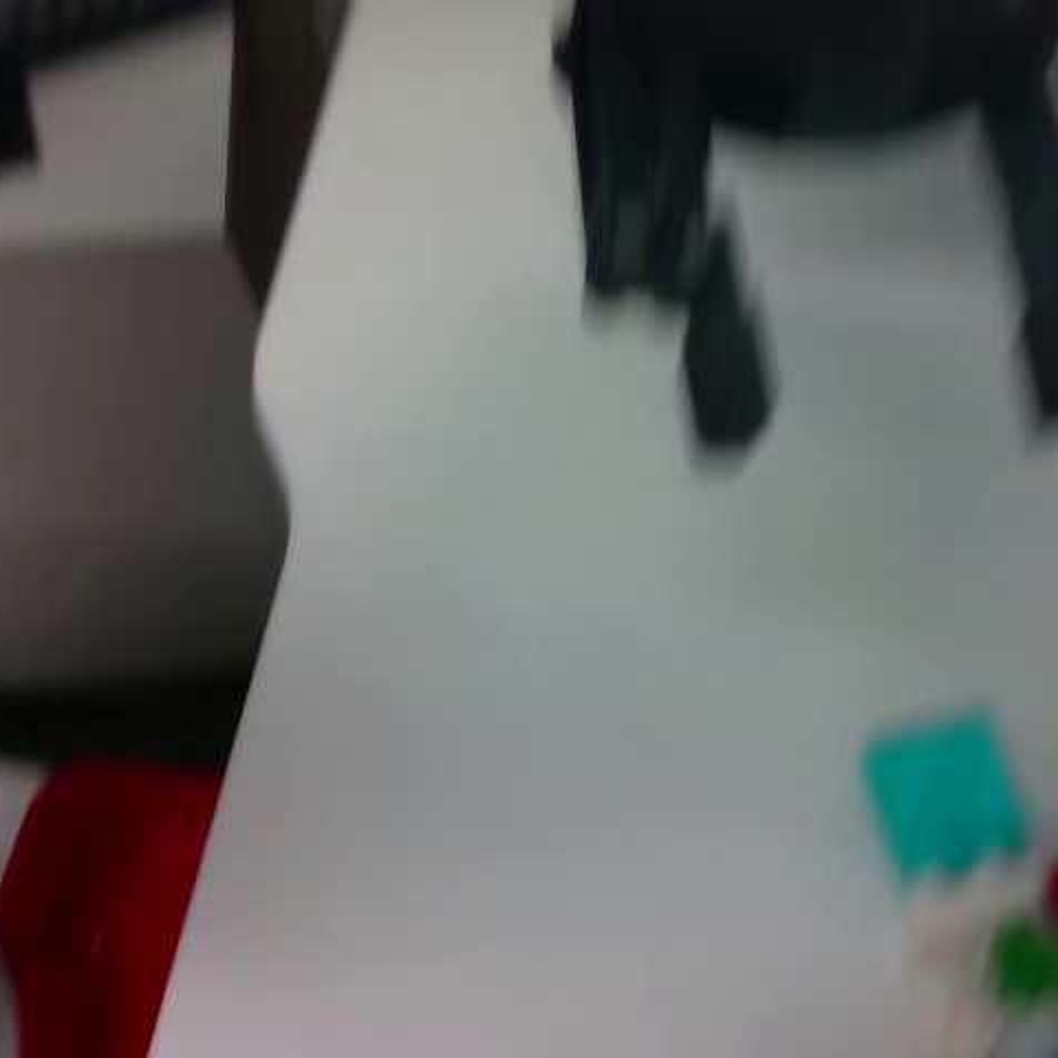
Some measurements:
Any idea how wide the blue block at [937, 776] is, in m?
I'd put it at 0.036 m.
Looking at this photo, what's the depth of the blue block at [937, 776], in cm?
Roughly 34.6 cm.
